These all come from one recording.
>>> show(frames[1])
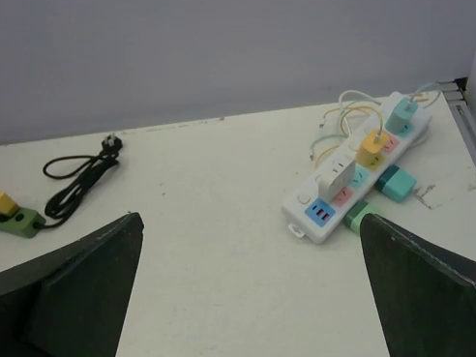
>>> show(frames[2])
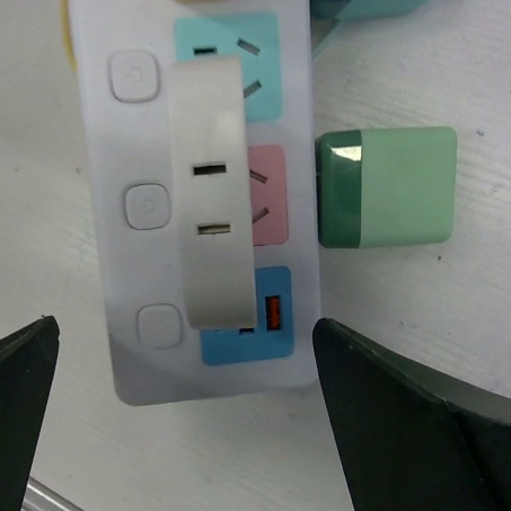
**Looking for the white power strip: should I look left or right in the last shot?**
left

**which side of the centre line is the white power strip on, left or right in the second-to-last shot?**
right

